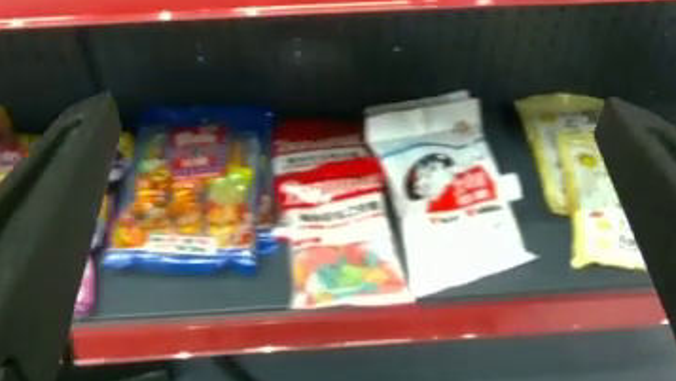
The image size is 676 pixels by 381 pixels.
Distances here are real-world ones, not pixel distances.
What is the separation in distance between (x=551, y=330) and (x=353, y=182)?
268 mm

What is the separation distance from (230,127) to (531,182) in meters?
0.368

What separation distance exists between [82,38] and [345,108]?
336 millimetres

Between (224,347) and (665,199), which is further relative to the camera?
(224,347)

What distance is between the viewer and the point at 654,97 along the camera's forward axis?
85.2cm

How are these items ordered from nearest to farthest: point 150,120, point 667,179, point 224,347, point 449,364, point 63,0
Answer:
1. point 667,179
2. point 63,0
3. point 224,347
4. point 150,120
5. point 449,364

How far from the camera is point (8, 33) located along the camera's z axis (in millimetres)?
691

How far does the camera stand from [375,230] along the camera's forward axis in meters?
0.666

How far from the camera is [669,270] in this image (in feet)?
0.341

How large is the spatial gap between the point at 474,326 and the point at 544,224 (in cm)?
14.3

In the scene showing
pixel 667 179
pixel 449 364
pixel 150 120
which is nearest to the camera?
pixel 667 179

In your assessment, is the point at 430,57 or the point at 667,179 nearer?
the point at 667,179

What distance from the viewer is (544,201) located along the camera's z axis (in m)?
0.731

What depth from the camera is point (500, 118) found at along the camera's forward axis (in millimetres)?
818

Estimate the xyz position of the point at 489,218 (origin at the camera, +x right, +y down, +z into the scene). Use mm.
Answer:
(162, 30, 681)

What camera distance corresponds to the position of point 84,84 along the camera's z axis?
74.8cm

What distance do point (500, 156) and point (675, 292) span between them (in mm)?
692

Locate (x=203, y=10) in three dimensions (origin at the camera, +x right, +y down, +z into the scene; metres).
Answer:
(-0.075, -0.100, 0.338)

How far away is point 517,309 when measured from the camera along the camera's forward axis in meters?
0.665

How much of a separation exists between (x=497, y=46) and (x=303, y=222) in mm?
330

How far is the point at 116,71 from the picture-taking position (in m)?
0.737

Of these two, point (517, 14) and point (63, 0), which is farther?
point (517, 14)

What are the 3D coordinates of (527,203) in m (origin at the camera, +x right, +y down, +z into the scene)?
(0.218, 0.015, 0.729)
